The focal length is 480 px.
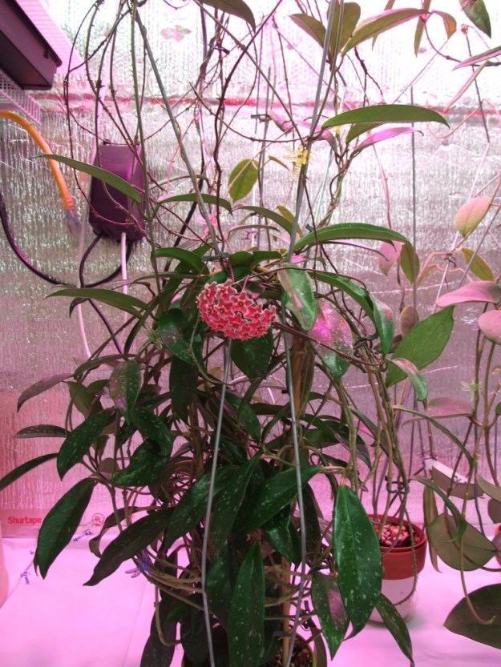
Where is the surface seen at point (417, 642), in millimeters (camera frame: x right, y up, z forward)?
(266, -494, 770)

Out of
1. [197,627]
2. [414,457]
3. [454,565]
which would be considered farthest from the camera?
[414,457]

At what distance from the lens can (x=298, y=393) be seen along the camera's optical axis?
1.89 feet

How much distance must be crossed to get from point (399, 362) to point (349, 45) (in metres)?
0.39

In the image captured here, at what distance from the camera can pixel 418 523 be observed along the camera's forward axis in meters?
1.04

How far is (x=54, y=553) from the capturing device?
552 millimetres

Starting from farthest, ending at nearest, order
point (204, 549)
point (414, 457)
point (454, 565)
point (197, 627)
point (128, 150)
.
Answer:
point (414, 457) → point (128, 150) → point (454, 565) → point (197, 627) → point (204, 549)

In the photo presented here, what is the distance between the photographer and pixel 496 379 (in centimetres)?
104

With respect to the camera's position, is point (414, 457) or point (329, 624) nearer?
point (329, 624)

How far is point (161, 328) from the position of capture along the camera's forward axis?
492 mm

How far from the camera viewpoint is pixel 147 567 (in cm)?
60

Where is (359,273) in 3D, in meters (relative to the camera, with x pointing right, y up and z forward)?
(0.23, 0.13, 1.02)

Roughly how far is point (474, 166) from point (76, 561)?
1147mm

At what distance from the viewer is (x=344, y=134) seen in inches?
41.1

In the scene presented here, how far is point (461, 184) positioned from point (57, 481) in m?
1.06

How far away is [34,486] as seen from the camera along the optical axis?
3.36ft

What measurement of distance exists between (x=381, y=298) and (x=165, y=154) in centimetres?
54

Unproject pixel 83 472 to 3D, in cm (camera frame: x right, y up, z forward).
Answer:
(-36, -30, 103)

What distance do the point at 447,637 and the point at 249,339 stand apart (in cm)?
64

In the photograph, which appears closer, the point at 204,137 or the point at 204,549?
the point at 204,549

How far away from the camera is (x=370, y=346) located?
58cm

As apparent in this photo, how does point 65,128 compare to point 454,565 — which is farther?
point 65,128

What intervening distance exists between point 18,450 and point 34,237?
45 cm
